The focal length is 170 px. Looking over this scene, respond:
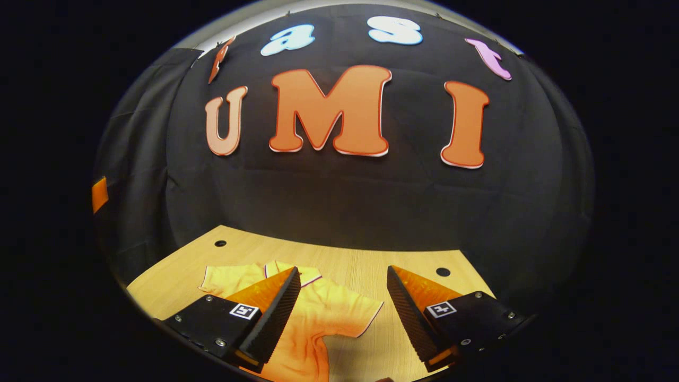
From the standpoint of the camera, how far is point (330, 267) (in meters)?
0.456

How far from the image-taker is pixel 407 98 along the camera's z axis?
13.89 inches

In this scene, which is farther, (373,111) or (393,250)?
(393,250)

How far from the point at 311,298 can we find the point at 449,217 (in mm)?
478

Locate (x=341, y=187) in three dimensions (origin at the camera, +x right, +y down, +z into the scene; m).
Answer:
(0.004, -0.026, 0.492)

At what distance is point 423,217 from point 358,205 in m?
0.211

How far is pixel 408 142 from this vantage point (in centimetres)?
40.4

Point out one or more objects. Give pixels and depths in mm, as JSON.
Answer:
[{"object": "worktop", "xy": [366, 265], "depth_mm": 466}, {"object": "yellow polo shirt", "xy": [313, 318], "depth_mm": 259}]

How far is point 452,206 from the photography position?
44.6 centimetres

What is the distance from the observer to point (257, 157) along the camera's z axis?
0.504 m

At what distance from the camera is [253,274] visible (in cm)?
36.8

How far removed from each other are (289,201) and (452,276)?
58.6cm

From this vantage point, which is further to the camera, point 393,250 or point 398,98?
point 393,250

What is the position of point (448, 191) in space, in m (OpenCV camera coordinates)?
(0.320, -0.012, 0.432)

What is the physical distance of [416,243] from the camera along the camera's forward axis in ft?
1.733

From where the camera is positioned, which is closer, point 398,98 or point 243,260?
point 398,98

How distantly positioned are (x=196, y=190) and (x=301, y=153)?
54.8 centimetres

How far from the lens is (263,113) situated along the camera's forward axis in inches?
17.42
